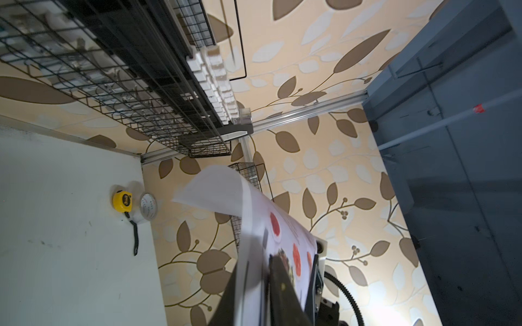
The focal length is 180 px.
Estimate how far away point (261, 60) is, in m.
0.416
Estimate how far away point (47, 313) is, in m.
0.333
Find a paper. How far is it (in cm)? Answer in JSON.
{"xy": [254, 215], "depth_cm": 9.2}
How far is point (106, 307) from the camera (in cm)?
43.8
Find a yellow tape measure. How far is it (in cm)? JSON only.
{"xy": [122, 201], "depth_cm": 53.8}
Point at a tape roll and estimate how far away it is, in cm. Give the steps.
Location: (148, 205)
Edges: (148, 193), (148, 220)
Size in the image = 220 − 193 = 27 px
Real size ≈ 8.7 cm
Distance from the camera = focal length × real size / size in the image = 180 × 8.7 / 27 = 58.0 cm
